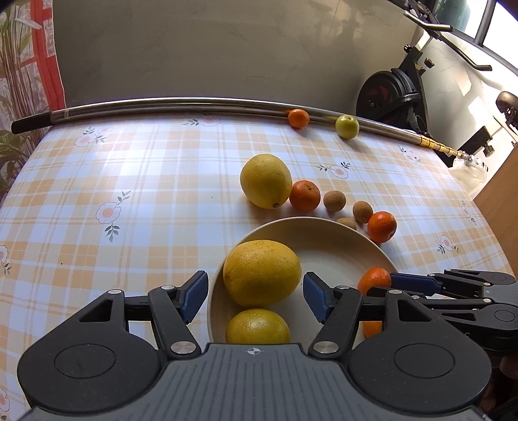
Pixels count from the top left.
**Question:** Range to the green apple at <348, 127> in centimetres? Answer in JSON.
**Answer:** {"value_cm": 40.1}

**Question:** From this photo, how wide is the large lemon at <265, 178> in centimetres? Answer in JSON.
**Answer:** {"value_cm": 5.3}

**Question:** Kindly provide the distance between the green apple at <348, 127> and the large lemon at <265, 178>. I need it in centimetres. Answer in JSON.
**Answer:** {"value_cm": 25.7}

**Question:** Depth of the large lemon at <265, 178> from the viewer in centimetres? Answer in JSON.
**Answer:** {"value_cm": 24.5}

